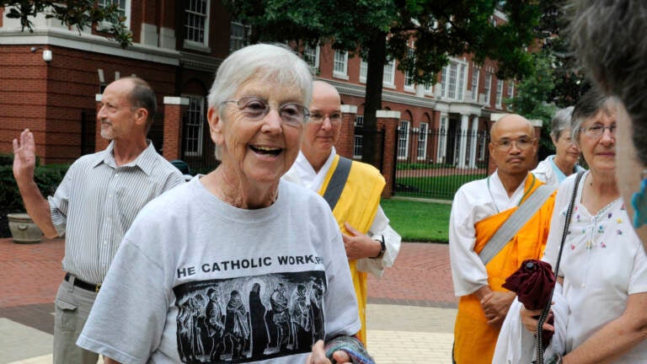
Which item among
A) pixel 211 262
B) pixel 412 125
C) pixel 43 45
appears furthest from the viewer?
pixel 412 125

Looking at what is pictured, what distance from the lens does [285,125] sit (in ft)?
7.01

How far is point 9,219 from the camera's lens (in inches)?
480

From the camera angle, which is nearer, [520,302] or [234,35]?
[520,302]

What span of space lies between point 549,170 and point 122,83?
3.65 meters

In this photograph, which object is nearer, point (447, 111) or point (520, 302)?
point (520, 302)

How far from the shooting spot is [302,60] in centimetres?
229

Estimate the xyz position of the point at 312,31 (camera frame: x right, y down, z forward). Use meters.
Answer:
(-0.35, -4.99, 21.47)

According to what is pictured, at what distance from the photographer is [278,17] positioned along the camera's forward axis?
20.4 metres

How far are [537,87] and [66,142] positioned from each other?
86.5ft

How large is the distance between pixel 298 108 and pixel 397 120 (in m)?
21.7

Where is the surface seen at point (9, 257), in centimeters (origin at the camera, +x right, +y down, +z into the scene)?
(-522, 125, 1077)

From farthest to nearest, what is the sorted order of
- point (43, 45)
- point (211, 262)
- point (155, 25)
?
point (155, 25), point (43, 45), point (211, 262)

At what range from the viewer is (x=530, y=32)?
79.8ft

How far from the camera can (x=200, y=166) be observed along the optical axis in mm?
25250

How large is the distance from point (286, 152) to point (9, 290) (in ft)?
24.6

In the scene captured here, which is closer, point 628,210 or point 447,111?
point 628,210

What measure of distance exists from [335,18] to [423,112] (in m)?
26.4

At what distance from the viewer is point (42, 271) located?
9.73 meters

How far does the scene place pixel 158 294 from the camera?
6.45 ft

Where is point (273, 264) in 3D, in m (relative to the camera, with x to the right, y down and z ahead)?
(-0.16, 0.26, 2.08)

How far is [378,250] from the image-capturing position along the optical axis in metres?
3.79

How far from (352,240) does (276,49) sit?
5.59 ft
